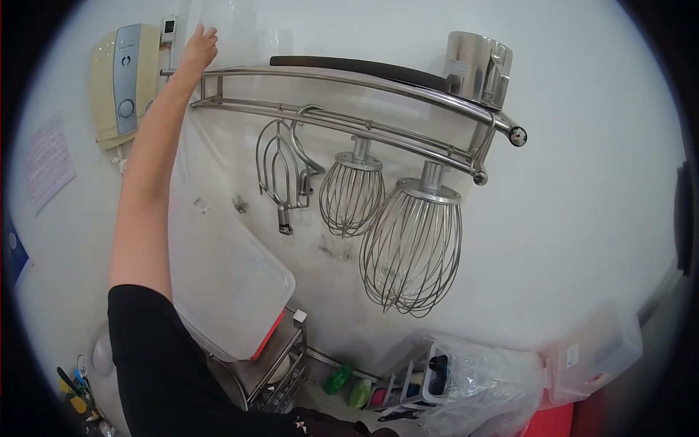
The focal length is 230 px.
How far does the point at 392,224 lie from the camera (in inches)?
18.91

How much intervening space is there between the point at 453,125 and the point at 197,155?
0.780 metres

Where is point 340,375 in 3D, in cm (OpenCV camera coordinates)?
(-5.8, 89.0, 105.5)

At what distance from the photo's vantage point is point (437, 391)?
0.448 meters

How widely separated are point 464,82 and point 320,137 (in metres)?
0.370

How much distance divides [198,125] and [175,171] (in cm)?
22.3

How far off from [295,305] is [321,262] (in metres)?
0.434

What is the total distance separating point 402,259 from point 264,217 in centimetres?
51.4

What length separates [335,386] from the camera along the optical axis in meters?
1.056

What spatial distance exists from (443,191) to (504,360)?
0.574 m

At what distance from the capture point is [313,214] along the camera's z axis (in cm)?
66.5

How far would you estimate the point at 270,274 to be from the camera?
481 mm

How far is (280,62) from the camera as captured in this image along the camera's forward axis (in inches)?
12.41

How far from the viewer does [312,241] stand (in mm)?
729

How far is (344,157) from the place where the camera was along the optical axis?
0.436m

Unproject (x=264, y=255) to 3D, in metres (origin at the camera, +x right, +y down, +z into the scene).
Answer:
(-0.196, 0.083, 0.480)

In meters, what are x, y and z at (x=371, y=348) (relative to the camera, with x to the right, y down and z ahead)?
(0.104, 0.654, 0.997)

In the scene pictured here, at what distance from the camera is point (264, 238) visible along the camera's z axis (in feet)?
2.751
